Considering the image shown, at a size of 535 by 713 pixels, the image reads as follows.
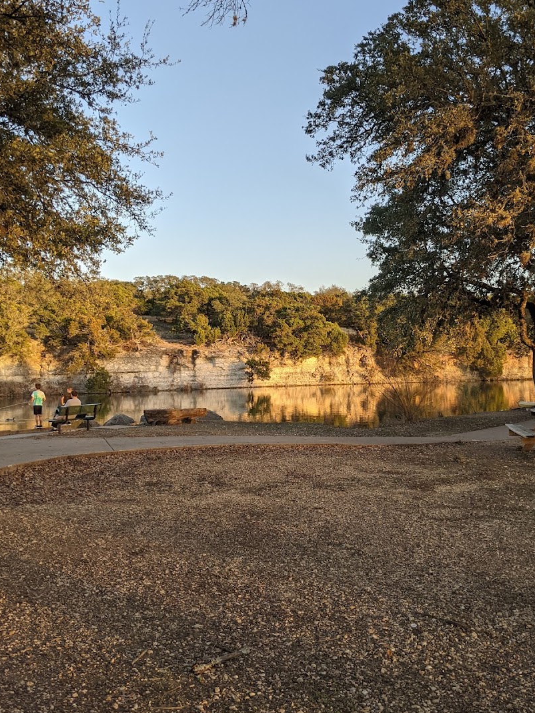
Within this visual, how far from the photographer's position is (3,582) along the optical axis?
15.5 feet

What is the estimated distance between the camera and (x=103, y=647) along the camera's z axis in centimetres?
365

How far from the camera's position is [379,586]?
463cm

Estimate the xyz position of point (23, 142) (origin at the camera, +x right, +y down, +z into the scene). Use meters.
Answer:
(-3.40, -2.99, 8.87)

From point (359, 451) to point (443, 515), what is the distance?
5.23 meters

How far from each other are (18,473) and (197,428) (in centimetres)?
758

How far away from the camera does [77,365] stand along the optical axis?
57190mm

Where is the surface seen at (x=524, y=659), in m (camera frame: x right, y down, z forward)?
(1.38, 1.63, 3.46)

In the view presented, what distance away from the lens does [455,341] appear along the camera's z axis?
1683cm

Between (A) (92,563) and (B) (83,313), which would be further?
(B) (83,313)

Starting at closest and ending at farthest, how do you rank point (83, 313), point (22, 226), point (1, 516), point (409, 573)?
point (409, 573) → point (1, 516) → point (22, 226) → point (83, 313)

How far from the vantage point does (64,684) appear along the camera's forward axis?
324 cm

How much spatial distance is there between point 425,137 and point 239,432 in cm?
822

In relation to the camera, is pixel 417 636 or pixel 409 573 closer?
pixel 417 636

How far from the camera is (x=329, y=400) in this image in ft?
136

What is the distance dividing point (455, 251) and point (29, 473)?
8976 millimetres

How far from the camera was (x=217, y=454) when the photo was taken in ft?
38.1

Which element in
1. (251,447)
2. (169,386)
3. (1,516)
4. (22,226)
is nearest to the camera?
(1,516)

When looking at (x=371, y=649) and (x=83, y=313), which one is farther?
(x=83, y=313)

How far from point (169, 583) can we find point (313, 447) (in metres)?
7.98

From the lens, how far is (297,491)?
322 inches

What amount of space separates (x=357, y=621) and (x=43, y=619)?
1940 mm

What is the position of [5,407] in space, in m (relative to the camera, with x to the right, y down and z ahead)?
(-15.08, 2.90, 37.12)
